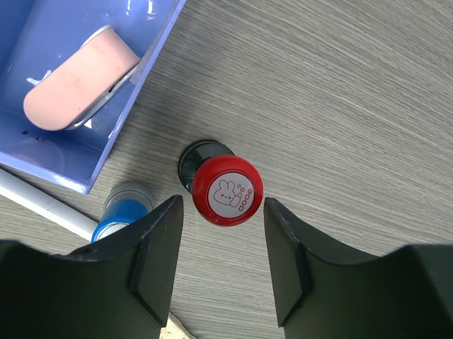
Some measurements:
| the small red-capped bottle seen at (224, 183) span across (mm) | 33 |
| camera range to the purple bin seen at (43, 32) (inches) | 6.4 |
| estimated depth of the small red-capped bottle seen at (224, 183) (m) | 0.136 |
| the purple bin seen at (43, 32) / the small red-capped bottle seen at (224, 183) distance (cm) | 14.2 |
